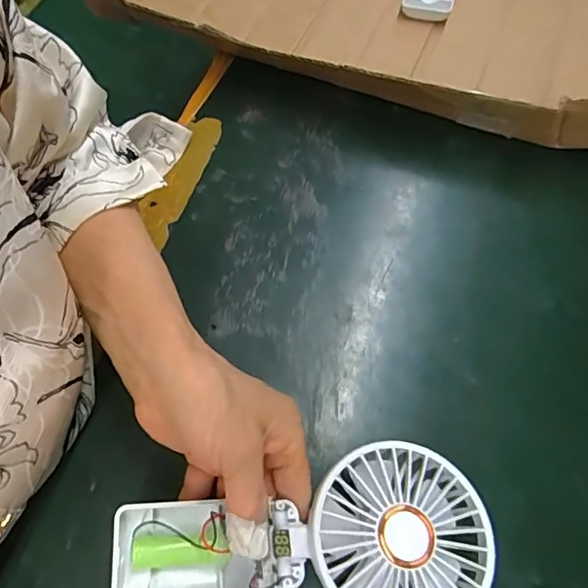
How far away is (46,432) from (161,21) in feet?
1.151

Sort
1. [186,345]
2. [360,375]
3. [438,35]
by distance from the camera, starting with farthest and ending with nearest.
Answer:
[438,35], [360,375], [186,345]

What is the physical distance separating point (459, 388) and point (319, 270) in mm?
119

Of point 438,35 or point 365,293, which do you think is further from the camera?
point 438,35

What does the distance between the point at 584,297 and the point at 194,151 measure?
30.5 centimetres

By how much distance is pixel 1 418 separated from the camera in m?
0.206

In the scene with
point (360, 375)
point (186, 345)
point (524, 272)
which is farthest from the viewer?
point (524, 272)

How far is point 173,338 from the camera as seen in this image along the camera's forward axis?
251 mm

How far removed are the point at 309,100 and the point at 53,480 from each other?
13.97 inches

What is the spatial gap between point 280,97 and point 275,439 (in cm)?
30.9

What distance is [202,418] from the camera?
23.5cm

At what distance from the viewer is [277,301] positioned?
0.354 metres

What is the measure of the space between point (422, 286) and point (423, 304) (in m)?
0.014

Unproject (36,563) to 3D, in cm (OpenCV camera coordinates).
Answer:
(-14.3, 14.9, 27.5)

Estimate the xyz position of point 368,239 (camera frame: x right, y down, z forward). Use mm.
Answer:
(52, -40, 377)

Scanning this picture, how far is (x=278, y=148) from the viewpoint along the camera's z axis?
0.415m

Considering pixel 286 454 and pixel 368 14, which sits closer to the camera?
pixel 286 454

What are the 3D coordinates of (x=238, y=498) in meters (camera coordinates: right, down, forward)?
(-0.027, 0.094, 0.238)

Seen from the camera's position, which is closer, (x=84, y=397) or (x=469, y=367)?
(x=84, y=397)

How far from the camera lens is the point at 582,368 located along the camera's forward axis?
1.135ft

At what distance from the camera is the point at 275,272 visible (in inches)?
14.37

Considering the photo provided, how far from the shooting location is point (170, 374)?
24.1 cm

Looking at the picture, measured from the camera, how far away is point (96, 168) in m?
0.306
